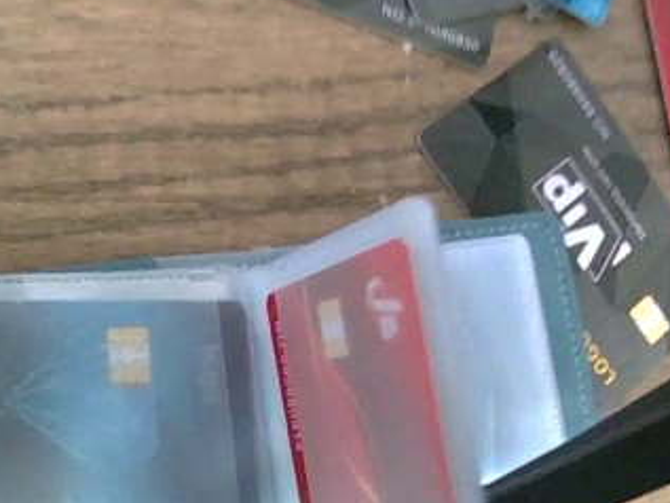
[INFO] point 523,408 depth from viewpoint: 19.0cm
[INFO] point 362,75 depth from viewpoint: 20.6cm
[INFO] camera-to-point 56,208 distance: 17.4cm
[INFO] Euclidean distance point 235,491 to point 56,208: 7.0cm
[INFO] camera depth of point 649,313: 22.1cm
